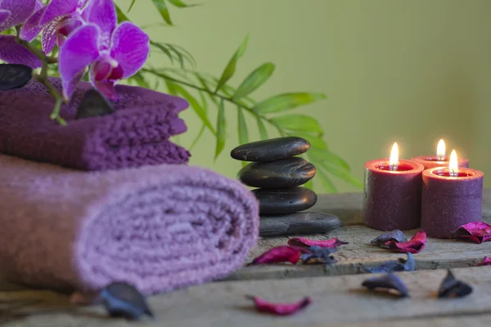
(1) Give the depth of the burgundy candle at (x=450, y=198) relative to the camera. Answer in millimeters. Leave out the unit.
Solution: 846
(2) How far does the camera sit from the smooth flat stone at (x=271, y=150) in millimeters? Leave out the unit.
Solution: 851
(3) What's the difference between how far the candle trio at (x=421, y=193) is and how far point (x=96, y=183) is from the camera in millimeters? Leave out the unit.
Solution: 179
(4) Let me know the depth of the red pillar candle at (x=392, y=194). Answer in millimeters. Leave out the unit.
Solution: 873
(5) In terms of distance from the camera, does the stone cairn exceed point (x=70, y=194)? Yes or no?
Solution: Yes.
